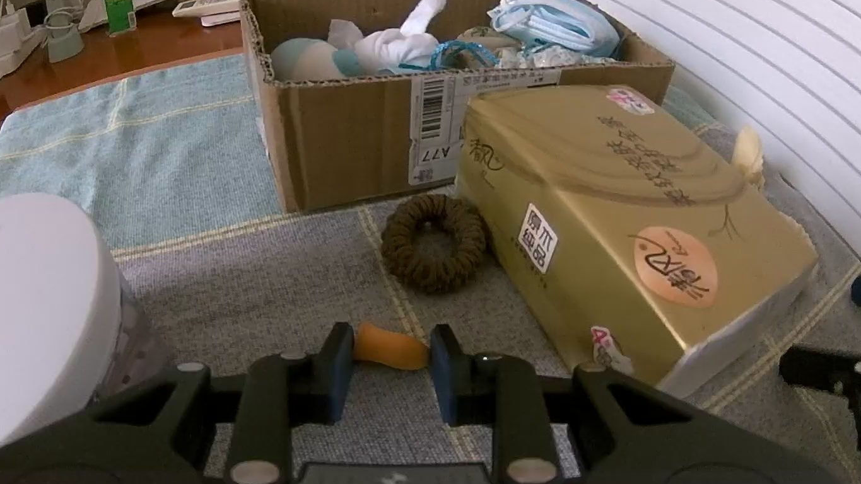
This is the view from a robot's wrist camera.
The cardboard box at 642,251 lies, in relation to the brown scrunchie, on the right side of it in the image.
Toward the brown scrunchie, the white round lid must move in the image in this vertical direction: up.
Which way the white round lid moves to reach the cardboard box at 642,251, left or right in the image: right.
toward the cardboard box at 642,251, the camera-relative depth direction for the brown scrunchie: closer
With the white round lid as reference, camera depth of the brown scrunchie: farther.
